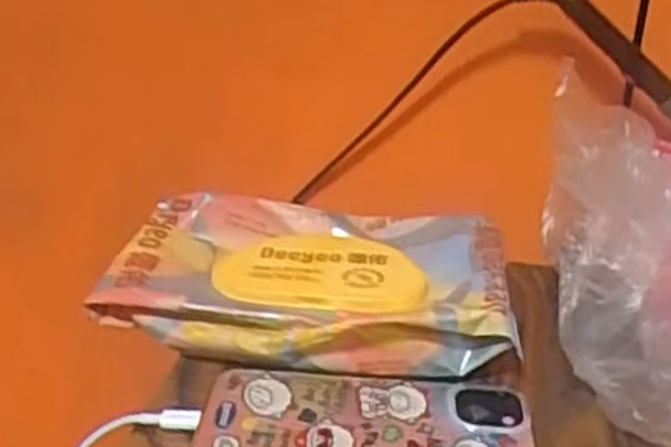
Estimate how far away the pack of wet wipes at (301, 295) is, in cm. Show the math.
Edges: (84, 301), (519, 337)
Actual size ≈ 23.8 cm
Apparent size = √((519 - 84)² + (337 - 301)²) = 436 px
Focal length ≈ 940 px
Depth = focal length × actual size / apparent size = 940 × 23.8 / 436 = 51.3 cm
